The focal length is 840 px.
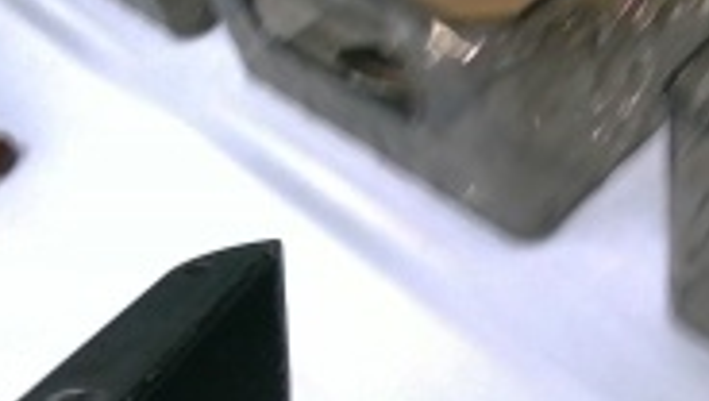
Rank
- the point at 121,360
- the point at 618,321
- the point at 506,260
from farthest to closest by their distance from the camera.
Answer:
the point at 506,260
the point at 618,321
the point at 121,360

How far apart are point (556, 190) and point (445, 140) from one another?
0.115ft

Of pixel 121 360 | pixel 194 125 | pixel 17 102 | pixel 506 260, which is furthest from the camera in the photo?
pixel 17 102

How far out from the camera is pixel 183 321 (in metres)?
0.082

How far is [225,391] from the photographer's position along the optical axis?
86mm

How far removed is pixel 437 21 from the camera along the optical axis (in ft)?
0.642

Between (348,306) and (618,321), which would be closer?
(618,321)

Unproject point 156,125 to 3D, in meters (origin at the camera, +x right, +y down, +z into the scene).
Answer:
(-0.070, -0.027, 0.328)

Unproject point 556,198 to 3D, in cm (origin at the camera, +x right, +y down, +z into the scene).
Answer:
(5.9, -0.1, 23.7)

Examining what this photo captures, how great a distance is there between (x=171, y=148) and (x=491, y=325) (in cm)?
14.5

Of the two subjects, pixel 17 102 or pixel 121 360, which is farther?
pixel 17 102

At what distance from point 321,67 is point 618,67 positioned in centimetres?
9.5

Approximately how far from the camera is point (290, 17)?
27.2cm

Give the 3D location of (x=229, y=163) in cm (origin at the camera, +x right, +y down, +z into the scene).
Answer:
(-4.1, -1.2, 30.2)

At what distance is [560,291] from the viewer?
227 millimetres

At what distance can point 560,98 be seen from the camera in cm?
21.6

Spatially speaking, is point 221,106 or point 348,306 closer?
point 348,306

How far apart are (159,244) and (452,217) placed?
9.5cm

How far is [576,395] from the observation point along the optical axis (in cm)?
20.5

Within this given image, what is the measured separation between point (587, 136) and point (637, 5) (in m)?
0.039

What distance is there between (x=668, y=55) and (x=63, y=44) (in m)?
0.258

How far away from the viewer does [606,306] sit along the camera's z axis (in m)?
0.219

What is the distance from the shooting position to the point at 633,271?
8.84 inches
